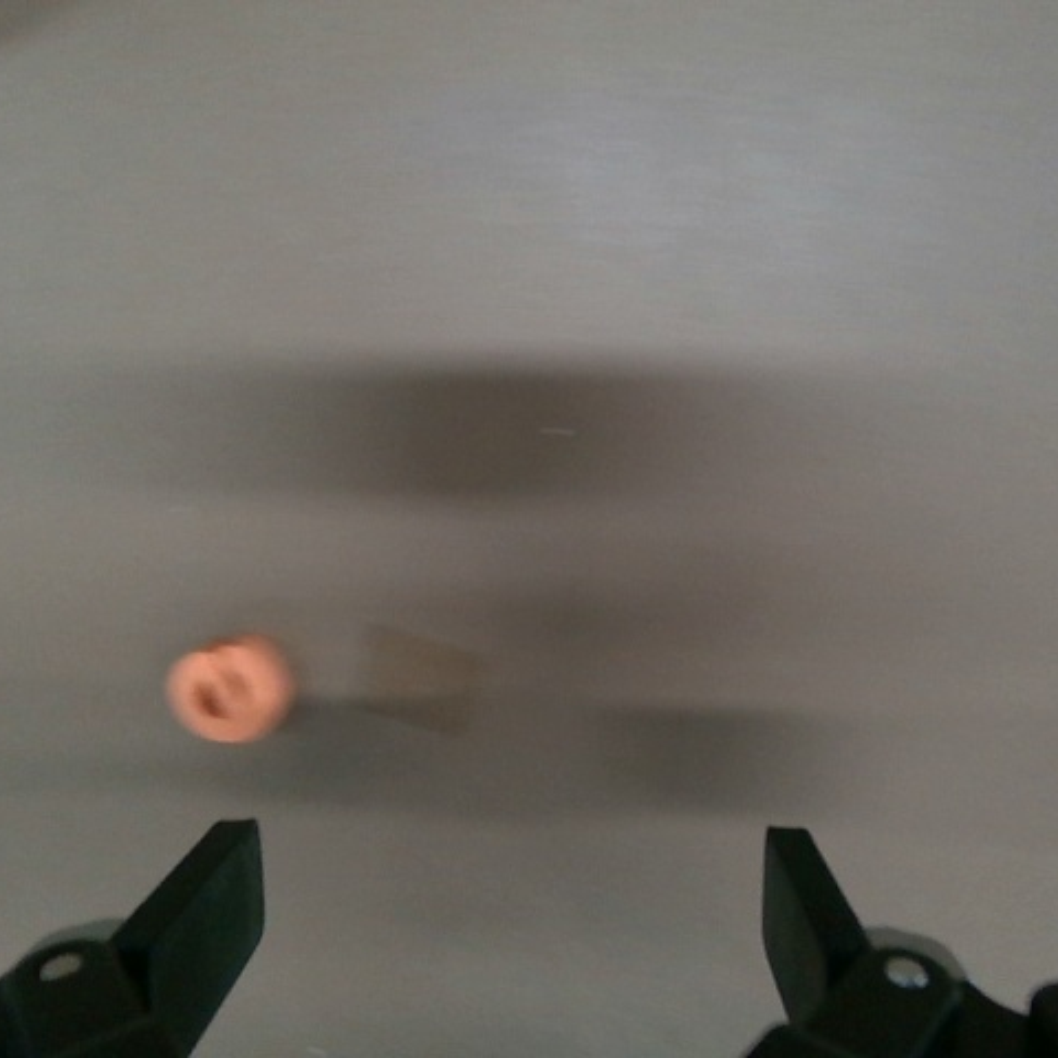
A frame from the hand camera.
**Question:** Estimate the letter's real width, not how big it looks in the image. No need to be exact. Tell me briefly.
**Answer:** It's about 3 centimetres across.

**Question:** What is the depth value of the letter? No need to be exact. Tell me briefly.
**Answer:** Roughly 21 centimetres from the viewpoint.

